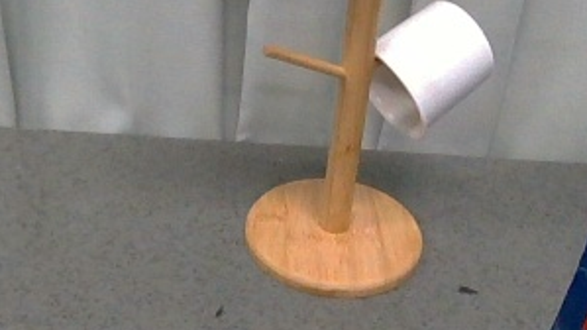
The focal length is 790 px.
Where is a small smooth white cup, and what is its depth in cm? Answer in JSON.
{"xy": [436, 55], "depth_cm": 49.6}
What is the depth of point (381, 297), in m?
0.535
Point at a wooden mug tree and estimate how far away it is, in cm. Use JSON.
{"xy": [328, 234], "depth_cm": 56.9}
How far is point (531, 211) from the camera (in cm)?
63.3
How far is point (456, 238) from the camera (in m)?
0.597
